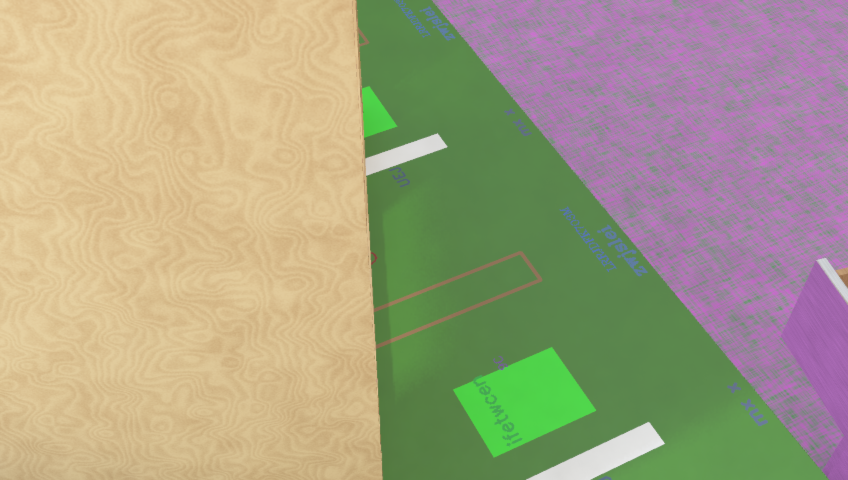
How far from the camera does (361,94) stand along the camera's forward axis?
100.2cm

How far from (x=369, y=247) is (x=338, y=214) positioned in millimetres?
483

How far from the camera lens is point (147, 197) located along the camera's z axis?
39.1 centimetres

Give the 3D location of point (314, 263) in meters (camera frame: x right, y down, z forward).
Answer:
(-0.046, 0.010, 0.429)

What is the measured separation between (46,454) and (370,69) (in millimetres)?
623

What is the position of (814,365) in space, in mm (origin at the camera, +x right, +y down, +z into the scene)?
(447, 144, 1166)

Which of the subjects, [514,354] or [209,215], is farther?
[514,354]

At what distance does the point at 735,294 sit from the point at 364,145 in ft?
3.76

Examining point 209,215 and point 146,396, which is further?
point 146,396

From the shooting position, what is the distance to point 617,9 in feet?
8.09

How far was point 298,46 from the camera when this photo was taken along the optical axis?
0.34 metres

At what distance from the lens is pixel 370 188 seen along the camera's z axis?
95.3 centimetres

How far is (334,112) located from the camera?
1.199 feet

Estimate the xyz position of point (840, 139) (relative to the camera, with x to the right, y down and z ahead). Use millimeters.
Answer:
(888, -214, 2173)

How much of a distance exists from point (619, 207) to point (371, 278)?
1.26 m

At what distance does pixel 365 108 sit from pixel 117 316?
1.989 ft

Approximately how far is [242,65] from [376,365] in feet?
1.62

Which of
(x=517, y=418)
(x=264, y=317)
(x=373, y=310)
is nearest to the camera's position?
(x=264, y=317)

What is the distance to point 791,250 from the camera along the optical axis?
1973 millimetres

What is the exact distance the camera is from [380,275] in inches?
34.87

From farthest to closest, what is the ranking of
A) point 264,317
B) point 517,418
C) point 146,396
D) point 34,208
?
point 517,418, point 146,396, point 264,317, point 34,208

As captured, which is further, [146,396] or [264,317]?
[146,396]

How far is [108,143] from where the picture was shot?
36.9cm
